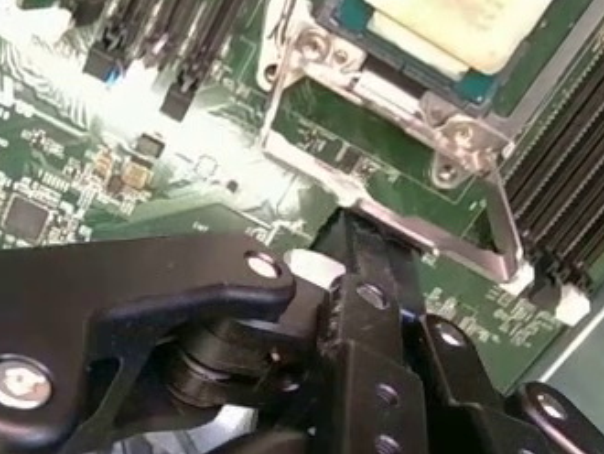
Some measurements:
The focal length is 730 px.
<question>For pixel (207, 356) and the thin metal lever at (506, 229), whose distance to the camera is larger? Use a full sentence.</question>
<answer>Between the thin metal lever at (506, 229) and pixel (207, 356), the one that lies farther from the camera is the thin metal lever at (506, 229).</answer>
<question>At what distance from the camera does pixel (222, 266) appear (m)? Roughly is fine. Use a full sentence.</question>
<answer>Pixel (222, 266) sits 0.11 meters from the camera.</answer>
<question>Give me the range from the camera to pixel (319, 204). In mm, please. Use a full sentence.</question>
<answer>Pixel (319, 204) is at a depth of 213 millimeters.</answer>
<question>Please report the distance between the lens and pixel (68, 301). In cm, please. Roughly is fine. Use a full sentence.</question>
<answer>Along the camera's viewing axis, pixel (68, 301) is 8 centimeters out.</answer>
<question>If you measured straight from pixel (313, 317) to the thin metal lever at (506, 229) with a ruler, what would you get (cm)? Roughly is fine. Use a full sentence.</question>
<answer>The Euclidean distance from pixel (313, 317) to the thin metal lever at (506, 229) measures 10 centimeters.</answer>
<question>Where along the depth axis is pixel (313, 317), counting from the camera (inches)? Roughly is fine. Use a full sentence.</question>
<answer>Pixel (313, 317) is at a depth of 5 inches.</answer>
